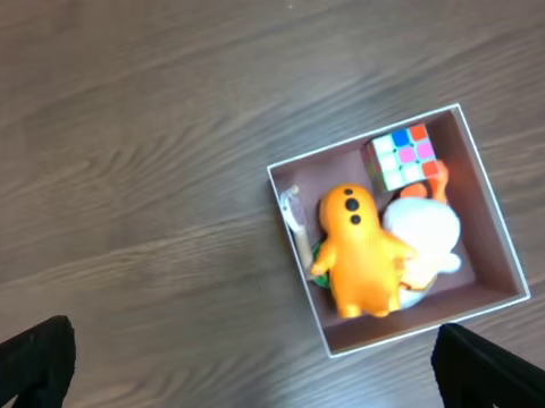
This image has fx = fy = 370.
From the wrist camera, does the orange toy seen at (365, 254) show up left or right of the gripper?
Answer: Right.
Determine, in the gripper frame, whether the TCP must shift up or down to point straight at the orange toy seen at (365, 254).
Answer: Down.
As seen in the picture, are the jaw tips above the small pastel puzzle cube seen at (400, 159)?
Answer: No.
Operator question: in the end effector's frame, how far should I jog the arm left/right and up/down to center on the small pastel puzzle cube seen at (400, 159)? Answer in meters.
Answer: 0.147 m to the right; 0.053 m down.
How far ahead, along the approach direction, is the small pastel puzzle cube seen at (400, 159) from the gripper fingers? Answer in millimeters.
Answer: 292 mm.
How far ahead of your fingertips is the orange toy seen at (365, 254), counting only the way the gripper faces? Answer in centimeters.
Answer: 23.3 cm.
